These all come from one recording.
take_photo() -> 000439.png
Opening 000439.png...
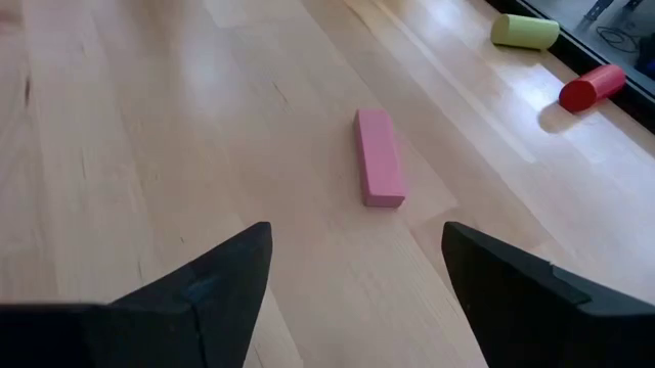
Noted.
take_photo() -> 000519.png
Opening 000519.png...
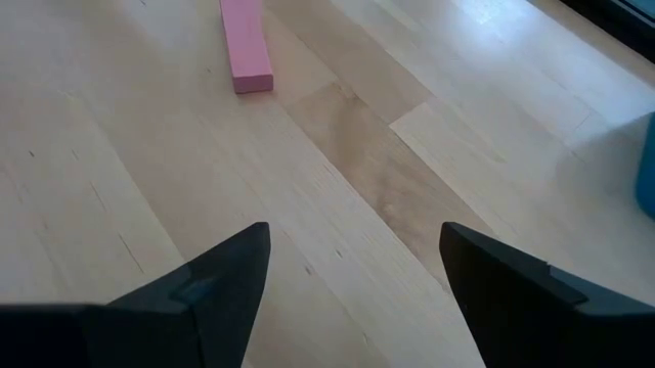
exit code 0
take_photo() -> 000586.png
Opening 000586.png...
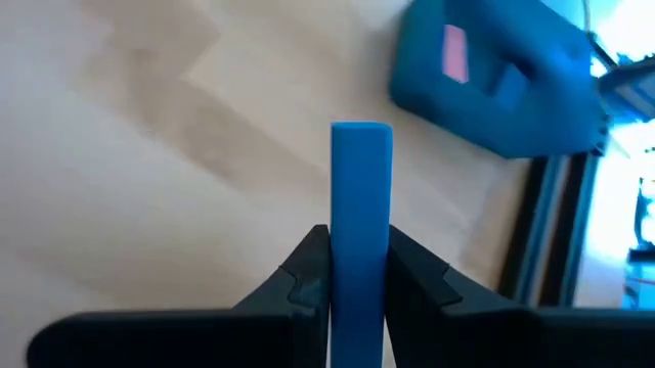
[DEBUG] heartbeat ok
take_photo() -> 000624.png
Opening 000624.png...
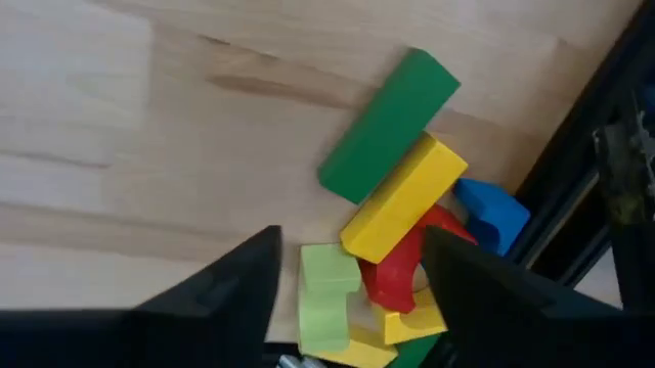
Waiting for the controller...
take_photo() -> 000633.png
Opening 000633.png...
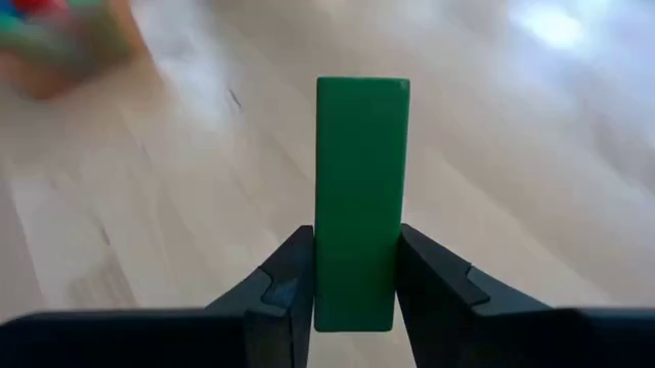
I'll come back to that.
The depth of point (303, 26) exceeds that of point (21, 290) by 5.0 in.
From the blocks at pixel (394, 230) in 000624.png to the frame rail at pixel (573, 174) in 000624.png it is 4.1 in.
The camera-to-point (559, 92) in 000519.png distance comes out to 9.8 in.
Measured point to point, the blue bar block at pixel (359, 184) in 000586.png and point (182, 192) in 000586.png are 6.4 in apart.
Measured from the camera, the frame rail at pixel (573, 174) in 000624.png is 7.2 in away.
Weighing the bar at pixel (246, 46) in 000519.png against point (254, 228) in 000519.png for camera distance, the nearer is point (254, 228) in 000519.png.
